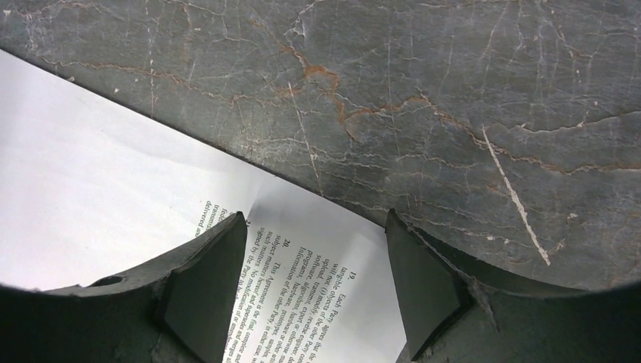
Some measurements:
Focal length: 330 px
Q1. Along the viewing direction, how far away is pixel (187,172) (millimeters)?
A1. 165 mm.

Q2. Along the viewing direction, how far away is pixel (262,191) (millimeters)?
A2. 160 mm.

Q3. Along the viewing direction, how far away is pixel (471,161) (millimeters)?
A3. 144 mm.

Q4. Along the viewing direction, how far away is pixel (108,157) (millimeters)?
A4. 170 mm.

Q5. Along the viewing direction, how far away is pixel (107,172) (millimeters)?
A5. 171 mm.

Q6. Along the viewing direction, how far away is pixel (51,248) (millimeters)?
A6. 183 mm.

